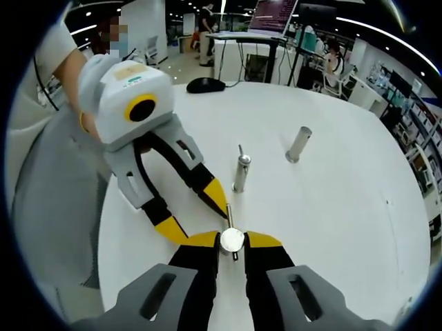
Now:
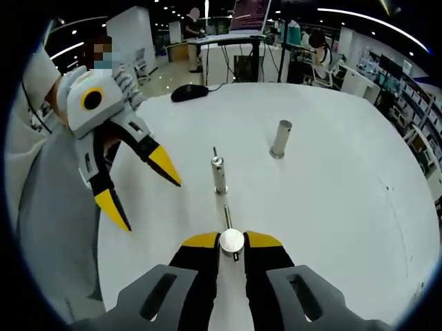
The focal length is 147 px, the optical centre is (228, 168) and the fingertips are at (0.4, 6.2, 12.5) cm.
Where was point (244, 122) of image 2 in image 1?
[261, 122]
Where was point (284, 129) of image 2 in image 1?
[304, 135]
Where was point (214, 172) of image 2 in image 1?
[238, 171]
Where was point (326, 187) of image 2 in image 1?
[334, 195]
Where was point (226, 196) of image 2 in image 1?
[243, 194]
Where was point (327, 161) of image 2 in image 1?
[337, 171]
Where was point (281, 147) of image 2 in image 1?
[297, 152]
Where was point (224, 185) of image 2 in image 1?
[242, 183]
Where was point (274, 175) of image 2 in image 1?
[288, 178]
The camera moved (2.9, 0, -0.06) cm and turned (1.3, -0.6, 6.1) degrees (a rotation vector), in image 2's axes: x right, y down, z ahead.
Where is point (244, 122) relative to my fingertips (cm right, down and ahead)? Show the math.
Same point in image 1: (261, 122)
Lens distortion: too large to triangulate
Depth by eye ≈ 29.9 cm
Right of the camera ≈ 3.6 cm
Down from the camera ≈ -9.8 cm
Offset = (right, down, depth) - fingertips = (3.6, -9.8, 29.9) - (0.4, 6.2, 12.5) = (3.2, -16.0, 17.4) cm
Between the fingers? no
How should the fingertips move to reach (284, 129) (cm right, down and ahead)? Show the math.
Same point in image 1: (304, 135)
Lens distortion: too large to triangulate
Depth by eye ≈ 19.3 cm
Right of the camera ≈ 8.0 cm
Down from the camera ≈ -5.5 cm
Offset = (right, down, depth) - fingertips = (8.0, -5.5, 19.3) - (0.4, 6.2, 12.5) = (7.6, -11.7, 6.8) cm
Between the fingers? no
